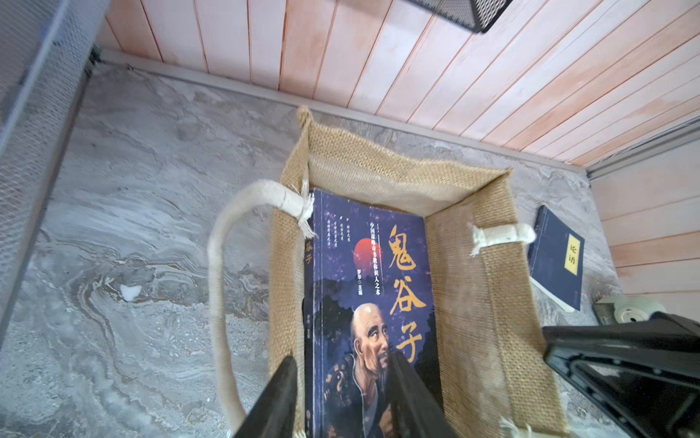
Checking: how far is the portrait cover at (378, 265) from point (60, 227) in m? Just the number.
0.377

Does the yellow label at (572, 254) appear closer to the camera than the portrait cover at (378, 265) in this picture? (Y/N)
N

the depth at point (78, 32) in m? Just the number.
0.217

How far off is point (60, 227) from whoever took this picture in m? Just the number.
0.292

